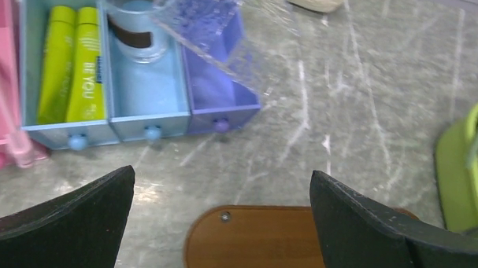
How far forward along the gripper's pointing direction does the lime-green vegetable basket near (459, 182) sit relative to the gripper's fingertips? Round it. about 0.13 metres
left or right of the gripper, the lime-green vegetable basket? right
